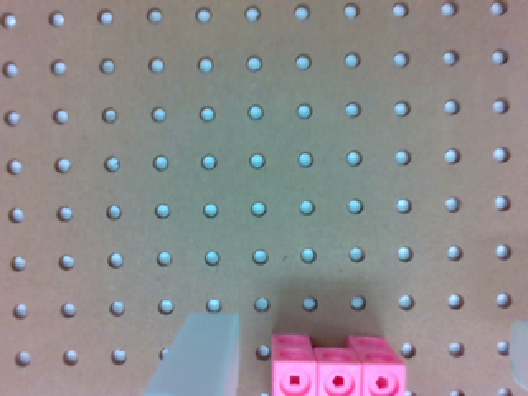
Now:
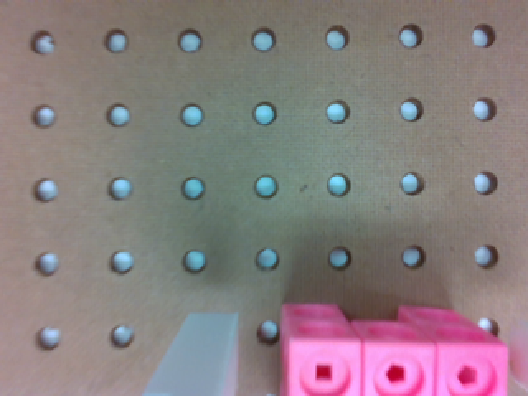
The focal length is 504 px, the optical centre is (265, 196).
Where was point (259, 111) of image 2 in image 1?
[256, 206]
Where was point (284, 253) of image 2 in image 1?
[273, 300]
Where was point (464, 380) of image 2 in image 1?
[380, 385]
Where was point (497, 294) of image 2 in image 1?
[413, 327]
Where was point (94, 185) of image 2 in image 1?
[148, 257]
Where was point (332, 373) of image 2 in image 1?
[300, 381]
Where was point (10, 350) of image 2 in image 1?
[93, 365]
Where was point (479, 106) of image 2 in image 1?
[401, 202]
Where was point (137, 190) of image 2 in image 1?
[176, 260]
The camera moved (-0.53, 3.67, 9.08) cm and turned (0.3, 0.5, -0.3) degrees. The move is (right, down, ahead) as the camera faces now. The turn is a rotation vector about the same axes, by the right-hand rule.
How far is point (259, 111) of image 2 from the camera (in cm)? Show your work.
Same point in image 1: (256, 206)
Lens distortion: small
Corrected for the turn = (256, 206) rotated by (-0.3, -0.5, 0.3) degrees = (252, 209)
Shift in y = 209 - 111 = 98 px
Pixels from centre = 209 - 196 = 13 px
Depth = (focal length · move down - pixels from centre · move ahead) / shift = (504 · 3.67 - 13 · 9.08) / 98 = (1849.68 - 118.04) / 98 = 1731.64 / 98 = 17.7 cm
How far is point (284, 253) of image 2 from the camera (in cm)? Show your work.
Same point in image 1: (273, 300)
Lens distortion: small
Corrected for the turn = (273, 300) rotated by (-0.3, -0.5, 0.3) degrees = (268, 303)
Shift in y = 303 - 253 = 50 px
Pixels from centre = 303 - 196 = 107 px
Depth = (focal length · move down - pixels from centre · move ahead) / shift = (504 · 3.67 - 107 · 9.08) / 50 = (1849.68 - 971.56) / 50 = 878.12 / 50 = 17.6 cm
